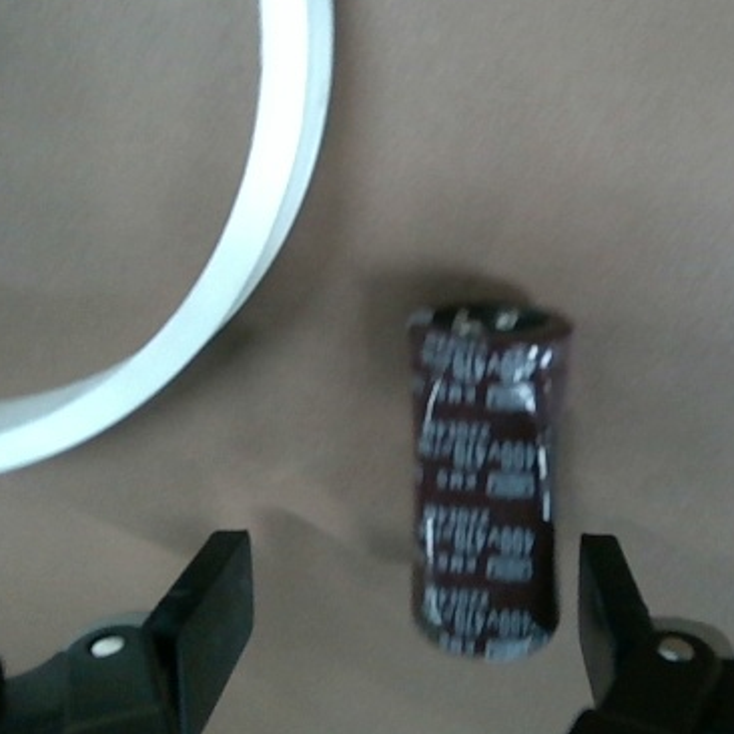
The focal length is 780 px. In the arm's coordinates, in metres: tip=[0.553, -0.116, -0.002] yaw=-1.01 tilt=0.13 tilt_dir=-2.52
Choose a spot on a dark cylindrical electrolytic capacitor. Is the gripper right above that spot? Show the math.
Dark cylindrical electrolytic capacitor: at (492, 476)
Going straight down, the gripper lands at: (414, 576)
Error right in the picture ≈ 0.017 m
Error up in the picture ≈ 0.036 m
Picture right, in the arm's axes = (cos(yaw), sin(yaw)) = (cos(-1.01), sin(-1.01)) = (0.532, -0.847)
Picture up, in the arm's axes = (-sin(yaw), cos(yaw)) = (0.847, 0.532)
Move = error right · picture right + error up · picture up = 0.017 · (0.532, -0.847) + 0.036 · (0.847, 0.532) = (0.040, 0.005) m
Target = tip + move = (0.553, -0.116) + (0.040, 0.005) = (0.593, -0.111) m
Distance to move = √(0.040² + 0.005²) = 0.040 m
Lined up (within 0.02 m)? 0.040 ≥ 0.02, so no
